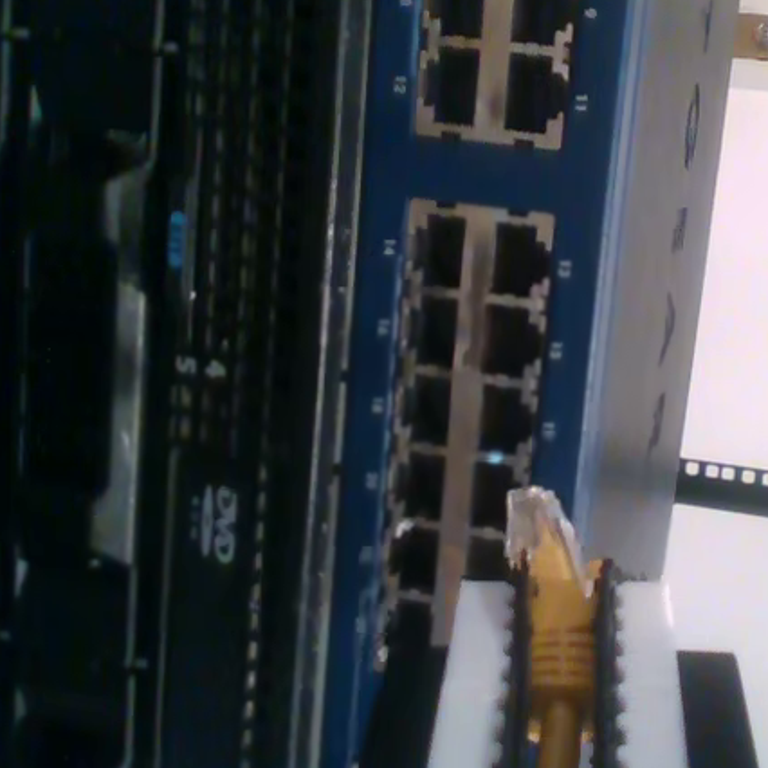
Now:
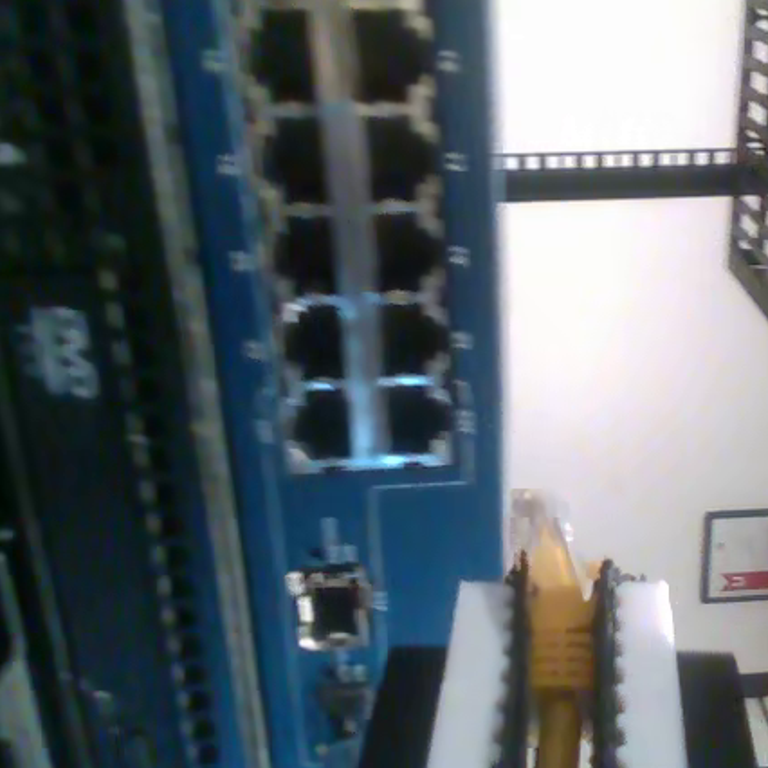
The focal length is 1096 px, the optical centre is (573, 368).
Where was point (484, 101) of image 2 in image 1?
[580, 380]
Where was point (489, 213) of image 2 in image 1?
[572, 472]
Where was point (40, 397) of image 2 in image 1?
[197, 551]
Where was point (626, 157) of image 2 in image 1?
out of view
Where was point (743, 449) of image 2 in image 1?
out of view
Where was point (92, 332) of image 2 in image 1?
[246, 507]
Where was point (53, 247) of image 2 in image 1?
[234, 436]
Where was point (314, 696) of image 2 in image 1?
out of view
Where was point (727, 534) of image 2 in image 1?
out of view
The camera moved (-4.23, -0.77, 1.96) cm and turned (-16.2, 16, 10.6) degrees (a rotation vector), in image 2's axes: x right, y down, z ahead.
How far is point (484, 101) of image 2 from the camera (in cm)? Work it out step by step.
Match in image 1: (580, 380)
Lens distortion: small
Corrected for the turn = (580, 380) rotated by (16.2, -16, -10.6) degrees = (232, 85)
Shift in x = 232 − 484 = -252 px
Pixels from centre = 232 − 573 = -341 px
Depth = (focal length × move right − pixels from centre × move ahead) / shift = (1096 × (-4.23) − (-341) × 1.96) / (-252) = (-4636.08 − (-668.36)) / (-252) = -3967.72 / (-252) = 15.7 cm
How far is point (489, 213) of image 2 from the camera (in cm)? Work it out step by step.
Match in image 1: (572, 472)
Lens distortion: small
Corrected for the turn = (572, 472) rotated by (16.2, -16, -10.6) degrees = (246, 185)
Shift in x = 246 − 489 = -243 px
Pixels from centre = 246 − 573 = -327 px
Depth = (focal length × move right − pixels from centre × move ahead) / shift = (1096 × (-4.23) − (-327) × 1.96) / (-243) = (-4636.08 − (-640.92)) / (-243) = -3995.16 / (-243) = 16.4 cm
